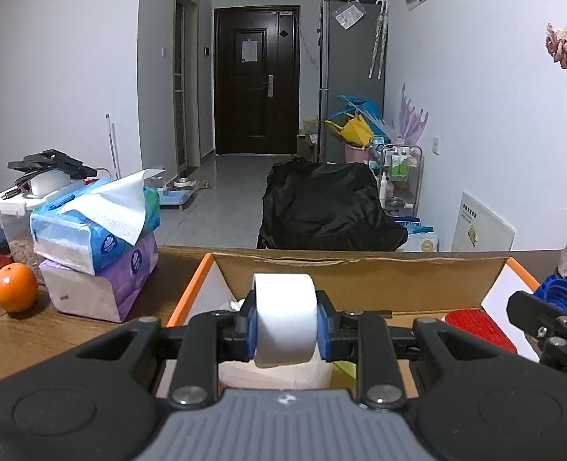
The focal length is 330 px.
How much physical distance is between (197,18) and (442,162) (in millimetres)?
3375

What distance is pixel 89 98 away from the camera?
7.296ft

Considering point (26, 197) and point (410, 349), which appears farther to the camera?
point (26, 197)

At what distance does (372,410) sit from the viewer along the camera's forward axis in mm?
57

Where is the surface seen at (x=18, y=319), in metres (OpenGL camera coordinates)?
(-0.321, -0.112, -0.298)

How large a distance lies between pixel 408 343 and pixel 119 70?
2.75 meters

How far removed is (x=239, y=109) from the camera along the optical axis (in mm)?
4353

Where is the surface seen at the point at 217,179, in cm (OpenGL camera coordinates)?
(-70.8, 54.4, -347.6)

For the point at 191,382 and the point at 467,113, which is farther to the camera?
the point at 467,113

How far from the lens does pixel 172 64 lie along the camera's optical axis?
113.63 inches

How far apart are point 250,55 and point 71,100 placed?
2594 millimetres

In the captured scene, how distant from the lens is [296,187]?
4.648ft

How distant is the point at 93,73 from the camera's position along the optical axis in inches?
84.36

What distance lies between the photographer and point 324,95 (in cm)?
263.2

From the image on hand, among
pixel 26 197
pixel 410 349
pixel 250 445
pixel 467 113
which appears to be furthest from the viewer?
pixel 467 113

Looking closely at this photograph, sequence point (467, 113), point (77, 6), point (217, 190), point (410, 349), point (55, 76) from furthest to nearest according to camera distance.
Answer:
point (217, 190)
point (55, 76)
point (77, 6)
point (467, 113)
point (410, 349)

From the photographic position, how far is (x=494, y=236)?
1.04 meters

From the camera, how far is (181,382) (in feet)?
0.21

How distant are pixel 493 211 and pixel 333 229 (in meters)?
0.67

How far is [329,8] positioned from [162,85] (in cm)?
164.0

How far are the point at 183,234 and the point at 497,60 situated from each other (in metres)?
2.10

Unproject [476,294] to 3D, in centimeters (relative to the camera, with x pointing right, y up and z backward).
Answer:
(21.9, -7.5, -33.0)

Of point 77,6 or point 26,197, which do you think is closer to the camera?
point 26,197
